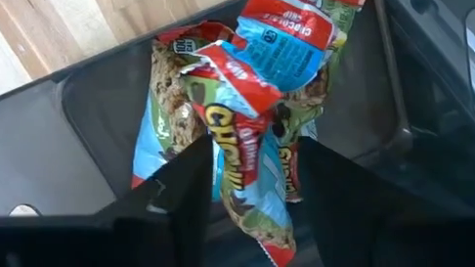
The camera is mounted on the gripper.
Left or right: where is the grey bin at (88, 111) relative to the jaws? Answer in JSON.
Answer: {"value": "left"}
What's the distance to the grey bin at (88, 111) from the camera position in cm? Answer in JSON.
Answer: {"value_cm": 16}
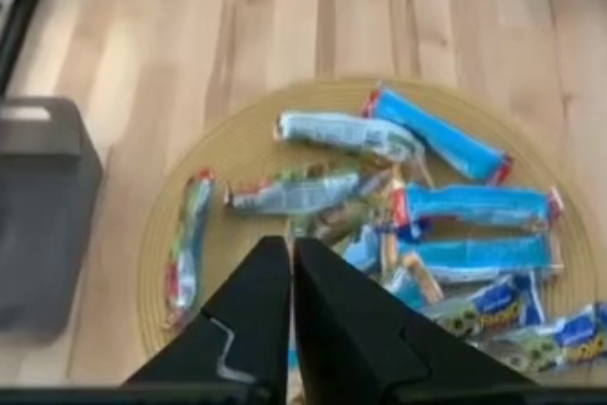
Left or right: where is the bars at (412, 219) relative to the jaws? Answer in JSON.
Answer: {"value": "right"}
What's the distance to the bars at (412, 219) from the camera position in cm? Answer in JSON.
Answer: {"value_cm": 45}
